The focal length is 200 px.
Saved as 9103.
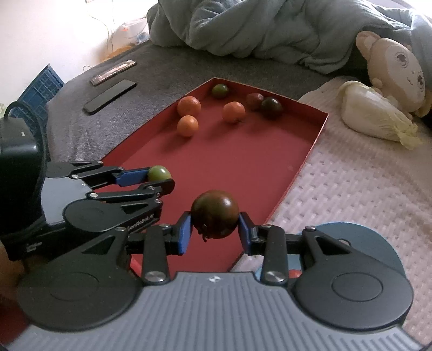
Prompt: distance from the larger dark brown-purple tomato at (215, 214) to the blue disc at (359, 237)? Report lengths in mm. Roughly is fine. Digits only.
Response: 181

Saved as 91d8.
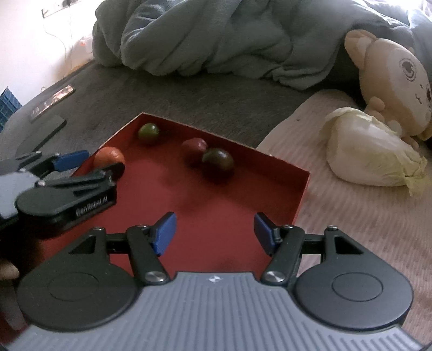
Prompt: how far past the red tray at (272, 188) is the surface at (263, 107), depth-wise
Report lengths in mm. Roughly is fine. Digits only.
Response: 100

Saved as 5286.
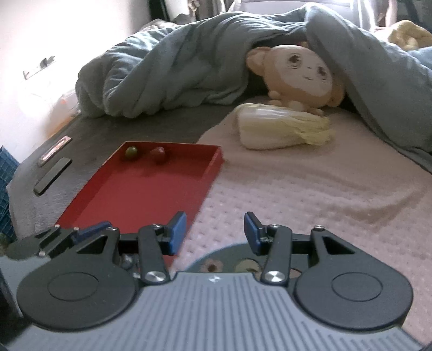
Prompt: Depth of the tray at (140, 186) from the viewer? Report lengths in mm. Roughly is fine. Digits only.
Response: 358

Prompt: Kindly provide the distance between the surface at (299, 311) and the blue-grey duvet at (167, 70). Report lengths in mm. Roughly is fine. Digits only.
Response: 559

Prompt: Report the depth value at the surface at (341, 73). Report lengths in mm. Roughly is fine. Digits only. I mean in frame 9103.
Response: 414

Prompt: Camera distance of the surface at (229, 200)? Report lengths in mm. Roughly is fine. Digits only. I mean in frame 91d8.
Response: 209

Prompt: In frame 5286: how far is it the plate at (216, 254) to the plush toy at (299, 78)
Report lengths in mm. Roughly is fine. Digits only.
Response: 364

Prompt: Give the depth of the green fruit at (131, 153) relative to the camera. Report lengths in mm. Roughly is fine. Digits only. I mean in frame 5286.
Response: 413

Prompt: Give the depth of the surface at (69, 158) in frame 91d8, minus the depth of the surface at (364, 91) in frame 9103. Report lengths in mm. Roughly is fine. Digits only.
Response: -68

